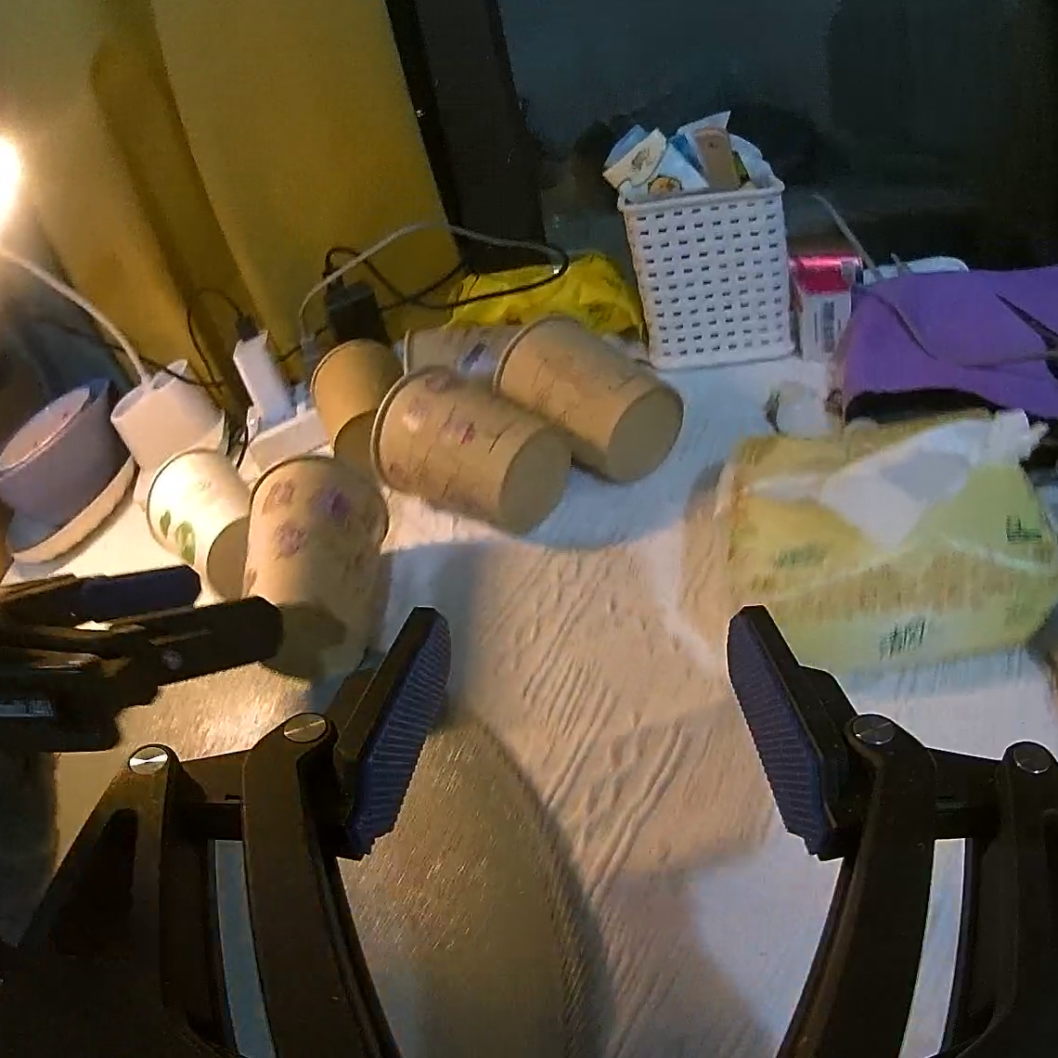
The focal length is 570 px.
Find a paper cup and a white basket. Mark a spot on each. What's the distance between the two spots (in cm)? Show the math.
Paper cup: at (624, 418), depth ~ 26.4 cm
White basket: at (706, 254), depth ~ 32.6 cm
Difference across the image ~ 12.0 cm
Depth difference = 32.6 - 26.4 = 6.2 cm
Total distance = sqrt(difference across the image**2 + depth difference**2) = sqrt(12.0**2 + 6.2**2) = 13.5 cm
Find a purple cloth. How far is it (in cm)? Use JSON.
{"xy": [959, 313], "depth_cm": 29.2}
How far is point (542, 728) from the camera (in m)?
0.19
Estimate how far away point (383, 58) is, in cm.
29.7
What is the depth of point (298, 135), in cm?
31.5
